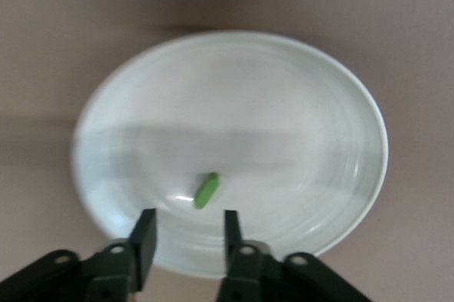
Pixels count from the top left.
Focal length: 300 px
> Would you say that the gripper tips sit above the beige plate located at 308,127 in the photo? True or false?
false
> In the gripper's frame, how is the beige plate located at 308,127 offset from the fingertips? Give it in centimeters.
7.5 cm to the right, 5.1 cm up and 3.4 cm forward
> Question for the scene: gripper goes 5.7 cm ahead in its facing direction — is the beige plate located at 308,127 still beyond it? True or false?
false
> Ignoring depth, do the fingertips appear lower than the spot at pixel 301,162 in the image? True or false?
true
